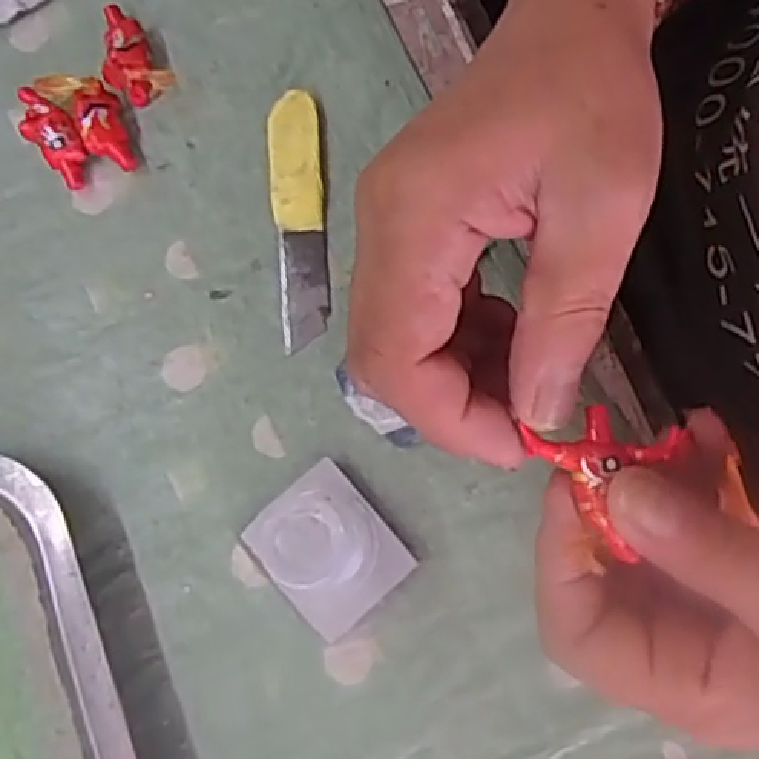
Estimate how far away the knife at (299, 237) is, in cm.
34.6
